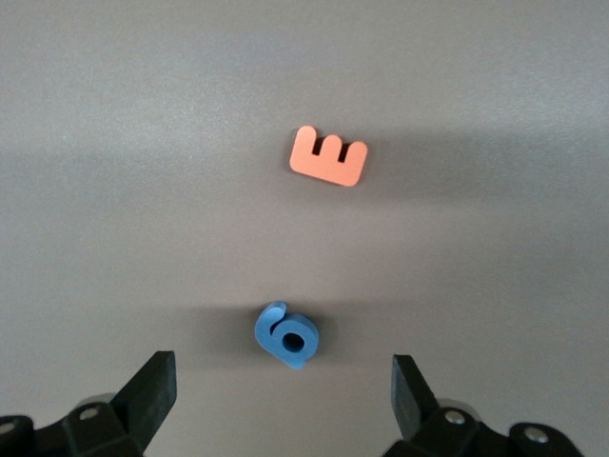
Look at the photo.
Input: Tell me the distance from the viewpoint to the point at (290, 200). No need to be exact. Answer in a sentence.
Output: From where the picture was taken, the point at (290, 200) is about 7in away.
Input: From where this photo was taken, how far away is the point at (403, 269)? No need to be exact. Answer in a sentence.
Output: The estimated depth of the point at (403, 269) from the camera is 7in.
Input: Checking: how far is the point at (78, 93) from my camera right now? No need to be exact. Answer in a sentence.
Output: The distance from the camera to the point at (78, 93) is 7in.
